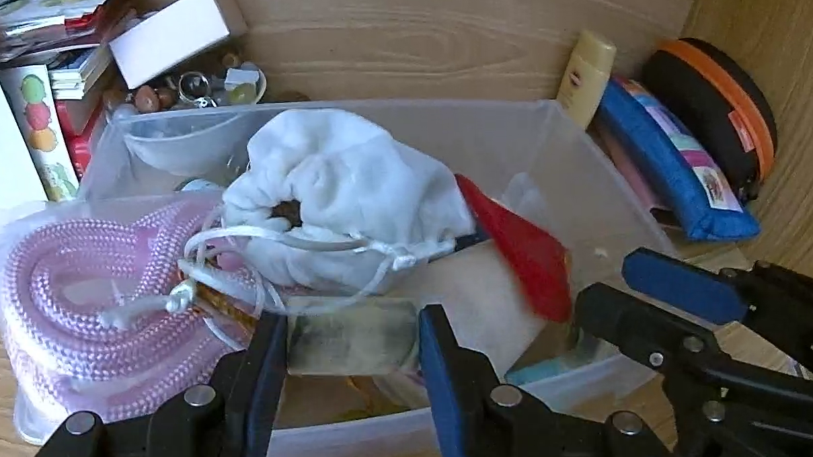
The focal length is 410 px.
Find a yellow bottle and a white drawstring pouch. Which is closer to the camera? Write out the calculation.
Yellow bottle: pixel (589, 68), depth ≈ 29.1 cm
White drawstring pouch: pixel (391, 208), depth ≈ 11.8 cm
Comparison: 11.8 < 29.1
Closer to the camera: white drawstring pouch
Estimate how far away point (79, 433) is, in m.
0.059
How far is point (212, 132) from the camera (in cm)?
20.7
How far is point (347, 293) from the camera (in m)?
0.126
